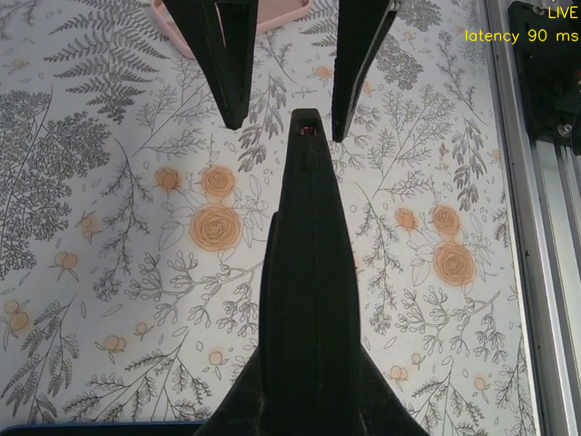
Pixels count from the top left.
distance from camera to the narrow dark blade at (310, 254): 7.1 centimeters
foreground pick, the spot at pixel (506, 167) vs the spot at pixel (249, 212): The spot at pixel (249, 212)
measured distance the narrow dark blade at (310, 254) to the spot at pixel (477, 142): 37.9 centimeters
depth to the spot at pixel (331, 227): 7.5 centimeters
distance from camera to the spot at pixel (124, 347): 26.6 centimeters
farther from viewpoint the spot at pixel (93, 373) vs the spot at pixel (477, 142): The spot at pixel (477, 142)
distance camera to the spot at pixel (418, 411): 28.4 centimeters
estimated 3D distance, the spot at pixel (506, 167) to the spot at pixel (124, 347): 37.5 centimeters
